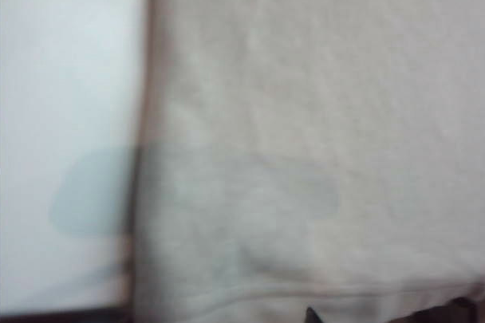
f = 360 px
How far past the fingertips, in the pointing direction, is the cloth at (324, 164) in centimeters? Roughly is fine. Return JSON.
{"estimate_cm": 7}
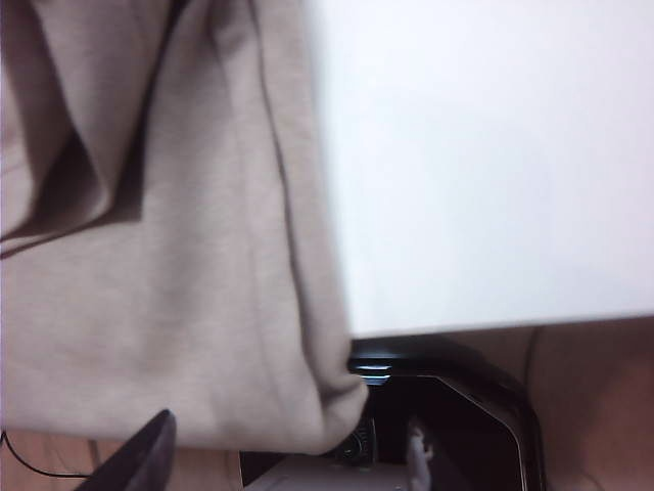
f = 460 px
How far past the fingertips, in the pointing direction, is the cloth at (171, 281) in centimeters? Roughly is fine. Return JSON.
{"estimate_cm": 5}
